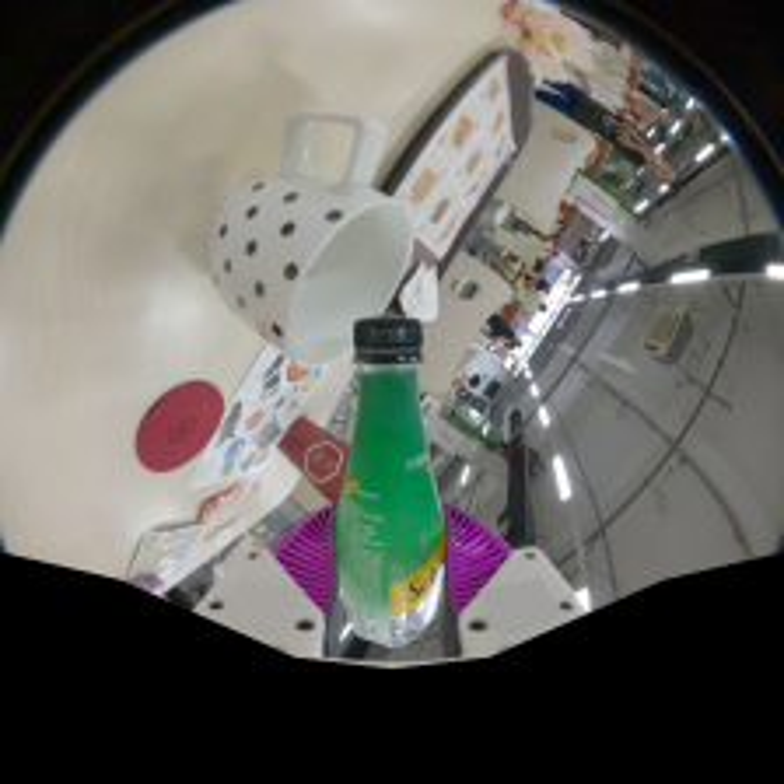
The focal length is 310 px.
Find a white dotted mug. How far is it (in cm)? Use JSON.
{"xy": [309, 246], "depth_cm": 11.7}
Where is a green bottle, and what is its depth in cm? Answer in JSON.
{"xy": [390, 491], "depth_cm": 9.9}
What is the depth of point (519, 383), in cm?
713.7
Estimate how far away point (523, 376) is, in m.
7.101
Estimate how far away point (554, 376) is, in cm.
646.7
